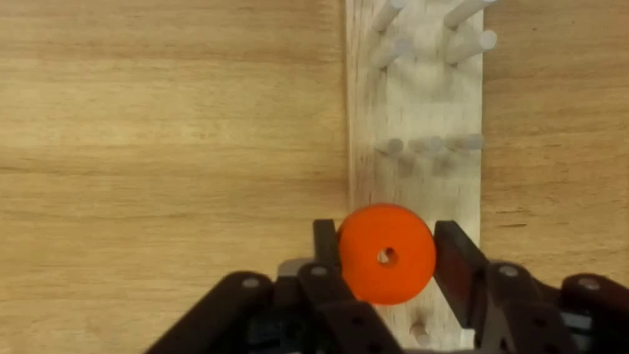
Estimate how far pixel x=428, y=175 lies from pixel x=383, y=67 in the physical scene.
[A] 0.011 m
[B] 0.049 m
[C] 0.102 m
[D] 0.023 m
B
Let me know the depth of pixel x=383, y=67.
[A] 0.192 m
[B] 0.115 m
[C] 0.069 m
A
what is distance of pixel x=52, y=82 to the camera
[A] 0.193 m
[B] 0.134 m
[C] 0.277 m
A
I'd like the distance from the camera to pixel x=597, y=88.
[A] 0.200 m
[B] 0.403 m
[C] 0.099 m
A
